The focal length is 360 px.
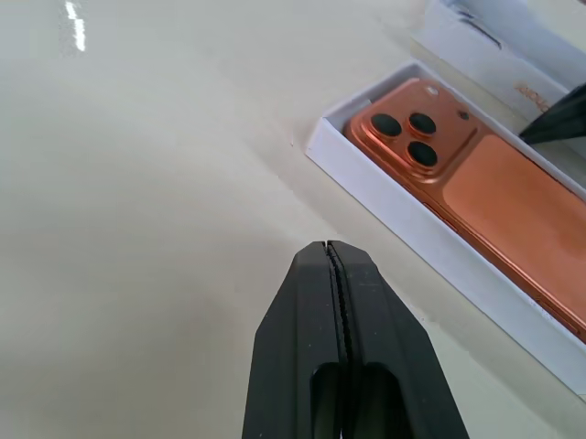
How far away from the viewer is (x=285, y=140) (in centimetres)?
16.6

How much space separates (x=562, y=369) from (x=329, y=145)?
0.126 metres

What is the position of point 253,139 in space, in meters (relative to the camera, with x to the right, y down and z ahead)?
(-0.018, -0.036, 0.160)

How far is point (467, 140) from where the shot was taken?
0.564ft

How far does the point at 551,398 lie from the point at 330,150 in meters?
0.128

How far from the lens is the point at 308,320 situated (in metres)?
0.063

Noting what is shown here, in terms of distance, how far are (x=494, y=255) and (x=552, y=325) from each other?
0.031m

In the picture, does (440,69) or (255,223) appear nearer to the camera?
(255,223)

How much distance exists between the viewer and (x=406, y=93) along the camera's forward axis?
0.174 metres

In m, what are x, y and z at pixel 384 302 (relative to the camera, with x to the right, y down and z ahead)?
(0.017, 0.015, 0.067)

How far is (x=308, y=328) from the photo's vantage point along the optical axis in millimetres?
62

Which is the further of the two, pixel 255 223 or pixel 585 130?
pixel 585 130

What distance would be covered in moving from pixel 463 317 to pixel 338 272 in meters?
0.096

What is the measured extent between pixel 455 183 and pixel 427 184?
0.015 m

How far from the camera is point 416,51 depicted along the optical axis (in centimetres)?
25.5

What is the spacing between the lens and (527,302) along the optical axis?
0.131m

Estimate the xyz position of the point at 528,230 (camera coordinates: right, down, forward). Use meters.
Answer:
(0.098, 0.004, 0.148)

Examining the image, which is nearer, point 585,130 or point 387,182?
point 387,182

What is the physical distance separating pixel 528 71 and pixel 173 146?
0.773 feet

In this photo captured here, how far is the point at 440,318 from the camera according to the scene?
14.1 centimetres

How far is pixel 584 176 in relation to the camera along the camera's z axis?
227 millimetres
